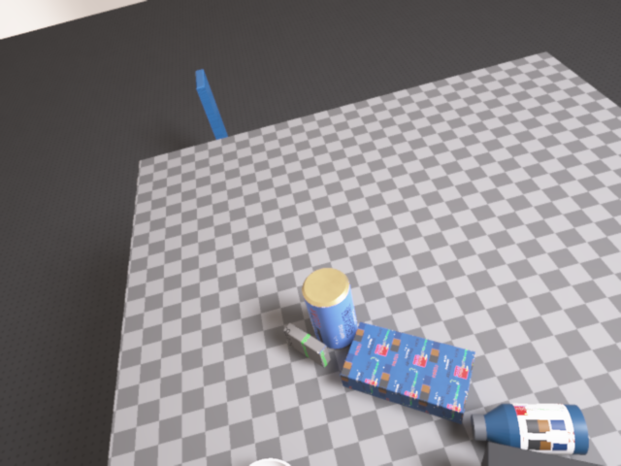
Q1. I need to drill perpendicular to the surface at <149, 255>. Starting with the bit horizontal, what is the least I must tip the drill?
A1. 90 degrees

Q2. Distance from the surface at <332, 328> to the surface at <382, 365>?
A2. 3.3 inches

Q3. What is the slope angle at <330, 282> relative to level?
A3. 0 degrees

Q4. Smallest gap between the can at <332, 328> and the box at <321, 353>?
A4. 0.4 inches

